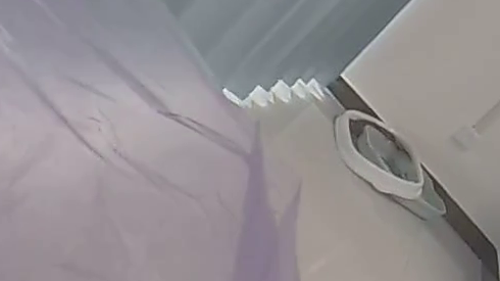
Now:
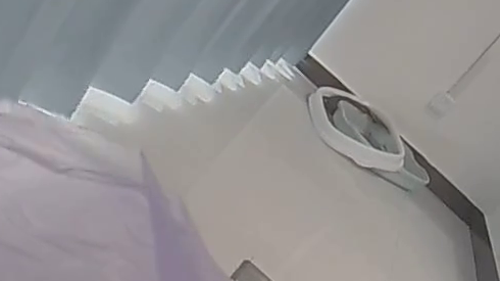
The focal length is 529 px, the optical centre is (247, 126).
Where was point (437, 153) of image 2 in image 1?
[456, 185]
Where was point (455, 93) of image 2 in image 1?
[481, 128]
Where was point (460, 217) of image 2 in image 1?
[473, 250]
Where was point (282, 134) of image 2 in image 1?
[306, 153]
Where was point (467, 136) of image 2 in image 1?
[488, 172]
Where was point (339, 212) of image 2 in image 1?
[352, 233]
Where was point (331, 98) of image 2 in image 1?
[357, 122]
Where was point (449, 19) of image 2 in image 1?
[481, 55]
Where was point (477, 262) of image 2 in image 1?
out of view
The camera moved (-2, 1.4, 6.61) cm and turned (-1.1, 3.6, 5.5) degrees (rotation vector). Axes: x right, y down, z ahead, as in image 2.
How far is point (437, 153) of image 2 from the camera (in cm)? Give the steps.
In image 1: (456, 185)
Lens distortion: too large to triangulate
Estimated depth ≈ 215.5 cm
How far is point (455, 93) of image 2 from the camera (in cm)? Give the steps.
In image 1: (481, 128)
Lens distortion: too large to triangulate
Estimated depth ≈ 207.5 cm
